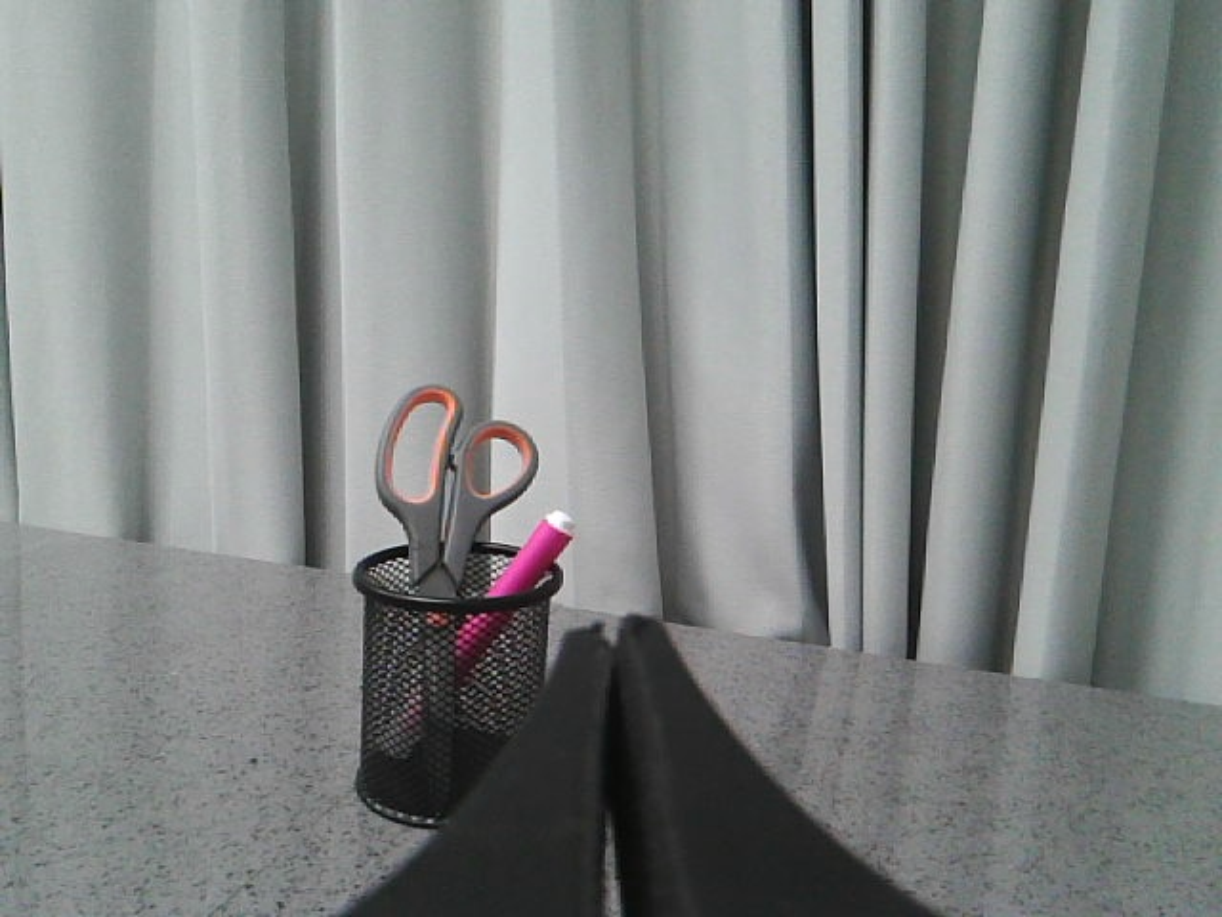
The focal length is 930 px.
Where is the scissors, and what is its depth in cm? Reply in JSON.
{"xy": [453, 480], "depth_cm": 45.8}
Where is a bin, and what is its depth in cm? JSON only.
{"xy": [422, 698], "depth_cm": 38.1}
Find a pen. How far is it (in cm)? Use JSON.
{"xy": [520, 575], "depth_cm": 41.5}
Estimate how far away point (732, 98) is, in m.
0.620
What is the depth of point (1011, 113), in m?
0.564
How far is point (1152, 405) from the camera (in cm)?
58.1
